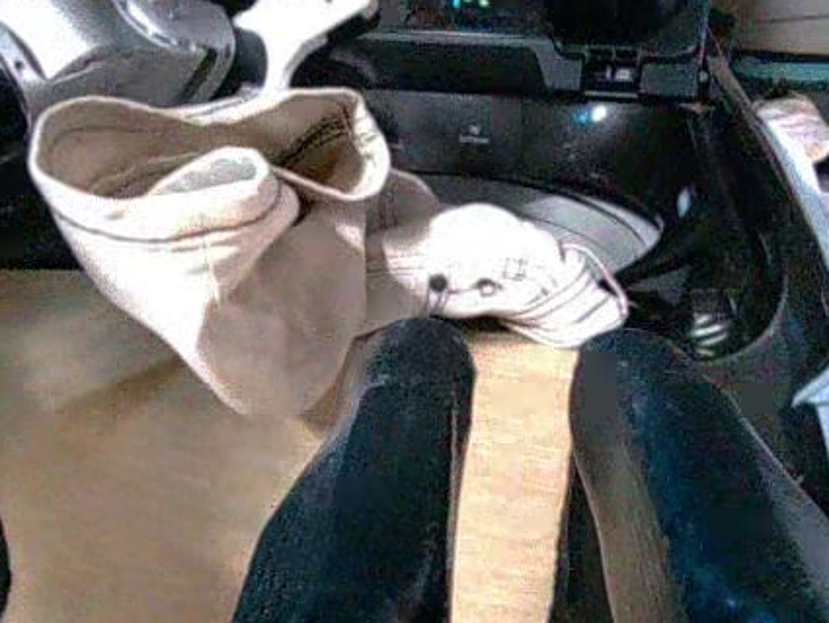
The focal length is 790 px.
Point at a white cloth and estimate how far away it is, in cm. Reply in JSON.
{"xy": [233, 221], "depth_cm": 23.6}
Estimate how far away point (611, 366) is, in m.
0.09
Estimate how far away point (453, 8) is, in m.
0.67
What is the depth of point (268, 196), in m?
0.24
